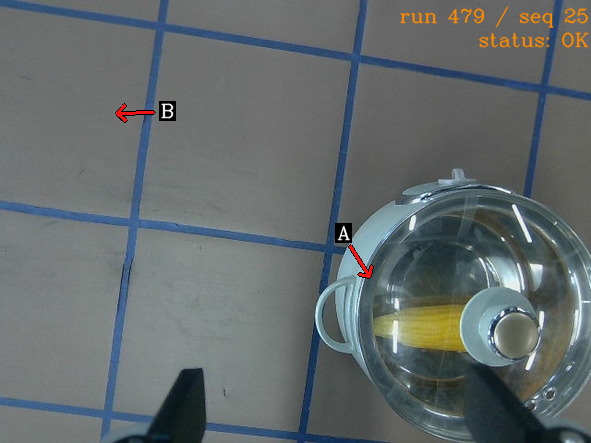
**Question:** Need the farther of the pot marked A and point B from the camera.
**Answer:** Point B is deeper.

